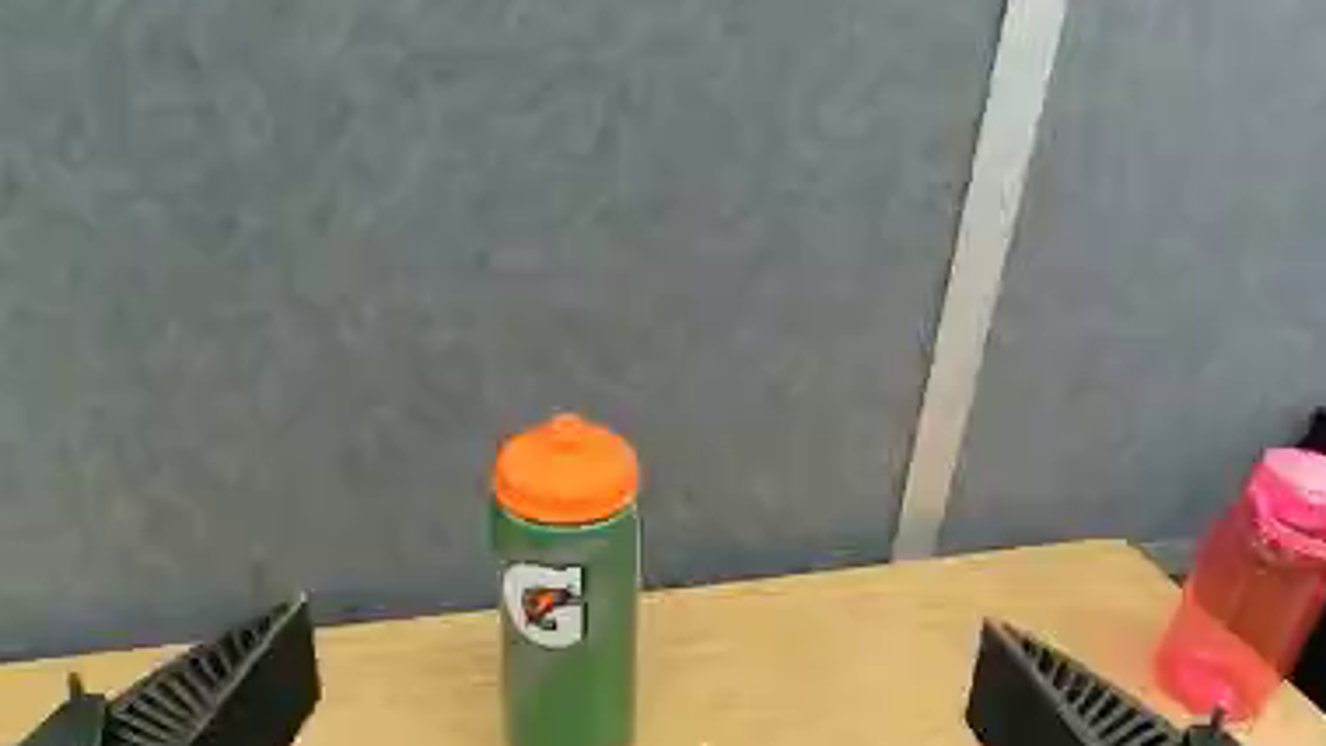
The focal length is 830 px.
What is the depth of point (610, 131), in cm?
48.9
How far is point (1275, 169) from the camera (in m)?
0.59
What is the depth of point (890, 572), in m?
0.66
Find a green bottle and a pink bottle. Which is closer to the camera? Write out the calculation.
Green bottle: at (565, 478), depth ≈ 38.5 cm
Pink bottle: at (1275, 555), depth ≈ 46.6 cm
Depths: 38.5 < 46.6
Closer to the camera: green bottle
